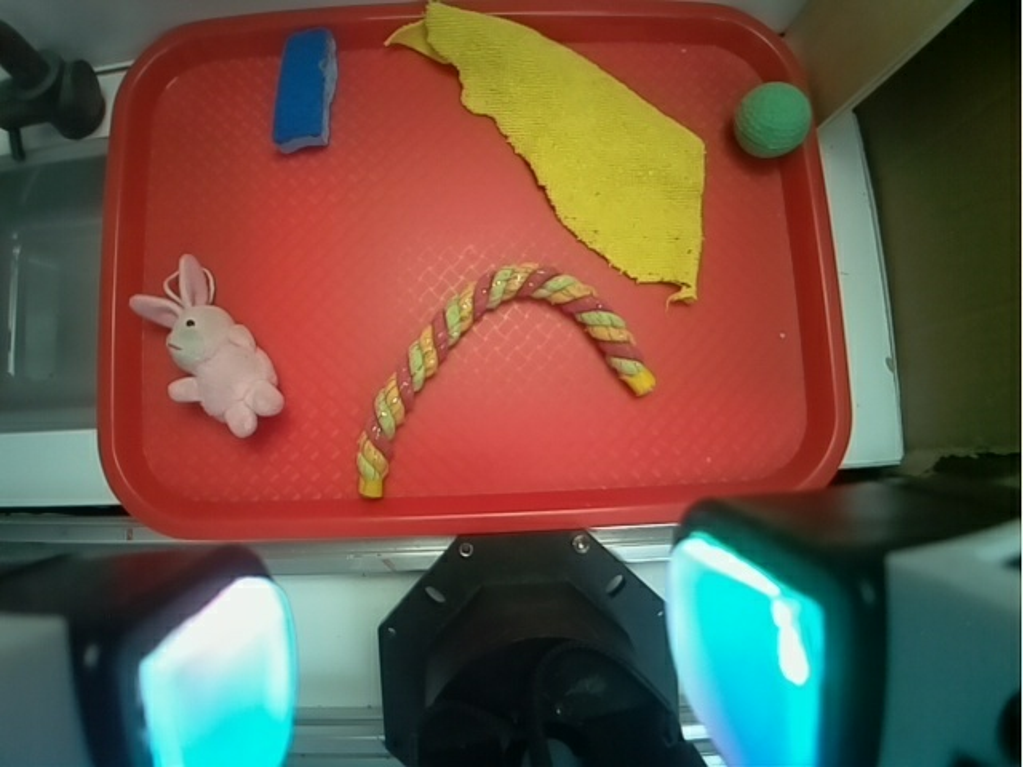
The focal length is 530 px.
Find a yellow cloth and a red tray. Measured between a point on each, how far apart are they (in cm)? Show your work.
Yellow cloth: at (616, 166), depth ≈ 29.1 cm
Red tray: at (336, 246), depth ≈ 29.2 cm
Offset across the image ≈ 16.2 cm
Depth offset = 29.2 - 29.1 = 0.1 cm
Total distance = √(offset across the image² + depth offset²) = √(16.2² + 0.1²) = 16.2 cm
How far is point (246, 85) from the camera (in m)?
0.30
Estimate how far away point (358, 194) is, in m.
0.29
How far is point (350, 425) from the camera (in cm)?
28.4
